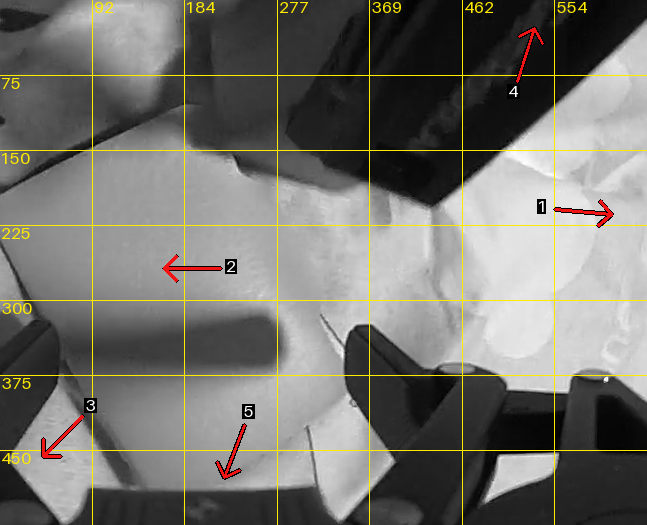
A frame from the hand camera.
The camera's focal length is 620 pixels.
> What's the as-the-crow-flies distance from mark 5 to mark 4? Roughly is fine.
15 cm
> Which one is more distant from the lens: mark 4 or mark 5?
mark 5
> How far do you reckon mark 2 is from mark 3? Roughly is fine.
7 cm
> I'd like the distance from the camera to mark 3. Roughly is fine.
17 cm
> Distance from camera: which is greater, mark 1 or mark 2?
mark 1
